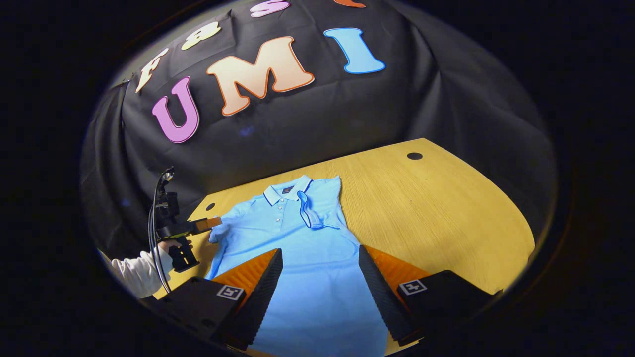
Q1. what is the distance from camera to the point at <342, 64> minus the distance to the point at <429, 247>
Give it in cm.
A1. 21.5 centimeters

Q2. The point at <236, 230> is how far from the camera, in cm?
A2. 39.7 centimeters

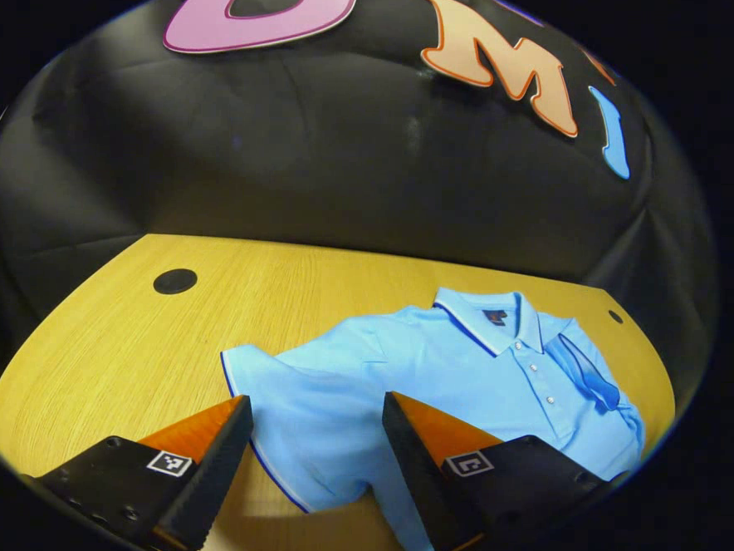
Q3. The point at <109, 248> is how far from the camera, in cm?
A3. 27.0 centimeters

